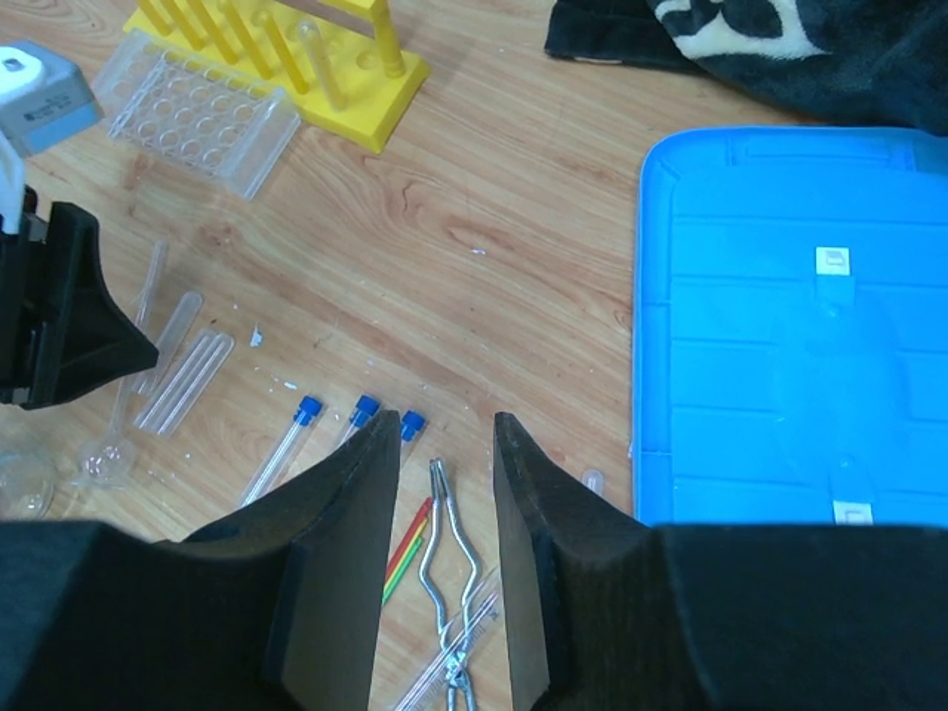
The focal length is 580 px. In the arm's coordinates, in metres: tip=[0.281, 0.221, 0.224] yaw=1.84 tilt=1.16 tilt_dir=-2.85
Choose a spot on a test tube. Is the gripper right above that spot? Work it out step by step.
Test tube: pixel (285, 451)
Going straight down, the gripper lands at: (482, 482)
Gap right in the image ≈ -0.124 m
Gap up in the image ≈ 0.021 m
Image right, in the arm's axes = (cos(yaw), sin(yaw)) = (cos(1.84), sin(1.84)) = (-0.266, 0.964)
Image up, in the arm's axes = (-sin(yaw), cos(yaw)) = (-0.964, -0.266)
Move = gap right * image right + gap up * image up = -0.124 * (-0.266, 0.964) + 0.021 * (-0.964, -0.266) = (0.013, -0.125) m
Target = tip + move = (0.281, 0.221) + (0.013, -0.125) = (0.294, 0.096) m
Distance to move = sqrt(0.013^2 + (-0.125)^2) = 0.126 m
Lined up (within 0.02 m)? 0.126 >= 0.02, so no
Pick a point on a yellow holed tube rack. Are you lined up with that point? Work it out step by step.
Yellow holed tube rack: pixel (350, 82)
Going straight down, the gripper lands at: (482, 482)
Gap right in the image ≈ -0.091 m
Gap up in the image ≈ 0.281 m
Image right, in the arm's axes = (cos(yaw), sin(yaw)) = (cos(1.84), sin(1.84)) = (-0.266, 0.964)
Image up, in the arm's axes = (-sin(yaw), cos(yaw)) = (-0.964, -0.266)
Move = gap right * image right + gap up * image up = -0.091 * (-0.266, 0.964) + 0.281 * (-0.964, -0.266) = (-0.247, -0.162) m
Target = tip + move = (0.281, 0.221) + (-0.247, -0.162) = (0.034, 0.059) m
Distance to move = sqrt((-0.247)^2 + (-0.162)^2) = 0.295 m
Lined up (within 0.02 m)? 0.295 >= 0.02, so no
